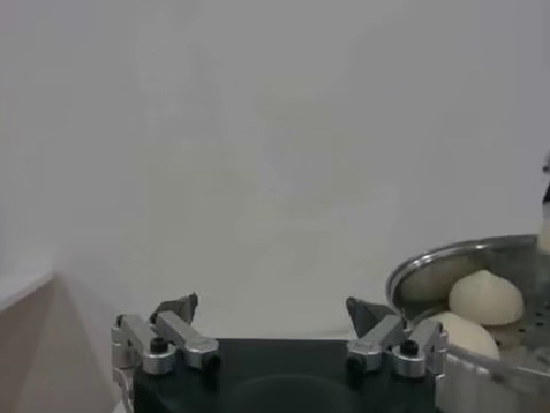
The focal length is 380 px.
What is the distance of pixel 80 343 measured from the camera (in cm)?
77.7

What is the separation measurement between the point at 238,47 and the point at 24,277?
60.3 cm

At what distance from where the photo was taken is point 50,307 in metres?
0.767

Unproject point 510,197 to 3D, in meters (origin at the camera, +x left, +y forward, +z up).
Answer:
(-0.409, 0.674, 0.015)

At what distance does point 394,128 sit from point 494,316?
365mm

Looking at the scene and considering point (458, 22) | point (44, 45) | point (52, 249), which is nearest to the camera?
point (458, 22)

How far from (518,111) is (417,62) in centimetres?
18.5

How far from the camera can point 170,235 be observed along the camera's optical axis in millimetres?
729

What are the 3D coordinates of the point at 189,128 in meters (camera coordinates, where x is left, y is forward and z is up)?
(0.158, 0.693, 0.143)

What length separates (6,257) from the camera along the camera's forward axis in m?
0.754

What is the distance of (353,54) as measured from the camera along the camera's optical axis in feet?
2.139

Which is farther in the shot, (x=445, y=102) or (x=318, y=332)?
(x=318, y=332)

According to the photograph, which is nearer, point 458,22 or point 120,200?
point 458,22

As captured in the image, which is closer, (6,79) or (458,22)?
(458,22)

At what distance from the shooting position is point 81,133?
0.703 metres

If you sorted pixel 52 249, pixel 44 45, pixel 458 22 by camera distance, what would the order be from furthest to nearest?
pixel 52 249 → pixel 44 45 → pixel 458 22

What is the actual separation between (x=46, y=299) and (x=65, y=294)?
0.143ft

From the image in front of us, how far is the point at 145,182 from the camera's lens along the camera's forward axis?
28.12 inches

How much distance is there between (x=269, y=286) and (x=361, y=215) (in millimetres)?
222

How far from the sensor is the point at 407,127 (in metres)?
0.673

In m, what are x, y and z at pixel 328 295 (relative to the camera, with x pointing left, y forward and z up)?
(-0.101, 0.732, -0.172)

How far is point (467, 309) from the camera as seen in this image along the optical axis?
1.409 feet

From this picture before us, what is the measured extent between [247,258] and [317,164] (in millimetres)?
223
